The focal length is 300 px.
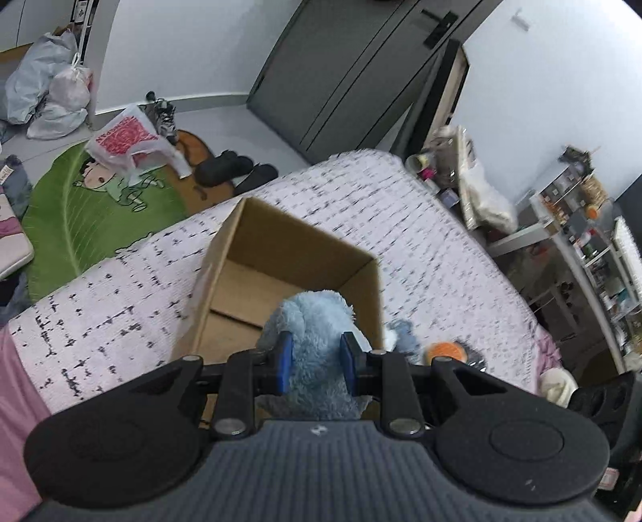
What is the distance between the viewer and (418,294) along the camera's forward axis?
0.455m

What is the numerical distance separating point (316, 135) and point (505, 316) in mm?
1157

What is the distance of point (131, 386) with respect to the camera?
0.070 meters

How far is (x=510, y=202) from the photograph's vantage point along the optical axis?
916 millimetres

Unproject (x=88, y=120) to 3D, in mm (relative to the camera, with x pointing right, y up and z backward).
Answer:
(-879, 563, -782)

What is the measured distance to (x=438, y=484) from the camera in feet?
0.134

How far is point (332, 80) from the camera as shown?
3.870 ft

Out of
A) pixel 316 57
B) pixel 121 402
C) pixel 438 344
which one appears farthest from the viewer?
pixel 316 57

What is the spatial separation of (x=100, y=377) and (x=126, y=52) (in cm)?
110.0

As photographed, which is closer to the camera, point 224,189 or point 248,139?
point 224,189

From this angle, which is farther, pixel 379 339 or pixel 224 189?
pixel 224 189

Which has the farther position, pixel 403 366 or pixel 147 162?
pixel 147 162

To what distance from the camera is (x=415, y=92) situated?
1029 millimetres

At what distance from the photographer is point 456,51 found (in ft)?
2.057

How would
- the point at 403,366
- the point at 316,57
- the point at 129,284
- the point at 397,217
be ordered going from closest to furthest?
the point at 403,366, the point at 129,284, the point at 397,217, the point at 316,57

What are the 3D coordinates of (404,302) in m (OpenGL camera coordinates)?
(0.127, -0.051, -0.427)

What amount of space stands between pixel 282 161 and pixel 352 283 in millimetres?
1130

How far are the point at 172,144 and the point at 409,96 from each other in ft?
3.153

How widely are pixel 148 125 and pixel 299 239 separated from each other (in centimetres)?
90.4

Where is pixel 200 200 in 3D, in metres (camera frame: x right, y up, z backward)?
(-0.387, 0.220, -0.908)

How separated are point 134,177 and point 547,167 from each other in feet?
4.831

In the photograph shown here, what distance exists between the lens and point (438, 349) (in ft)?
1.233

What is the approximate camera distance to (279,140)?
1.412 meters
